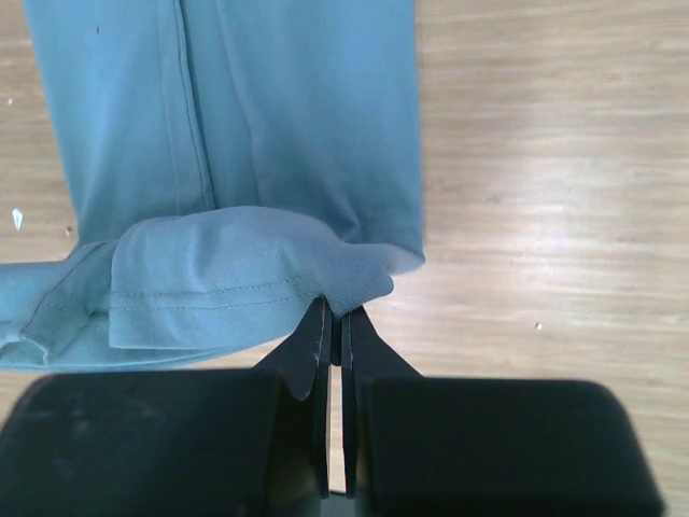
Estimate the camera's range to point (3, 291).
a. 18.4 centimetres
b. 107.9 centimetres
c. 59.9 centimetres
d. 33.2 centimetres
a
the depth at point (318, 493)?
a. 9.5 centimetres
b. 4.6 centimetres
a
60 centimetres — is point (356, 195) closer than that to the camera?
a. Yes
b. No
a
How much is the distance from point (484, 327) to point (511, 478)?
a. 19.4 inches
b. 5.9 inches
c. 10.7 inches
c
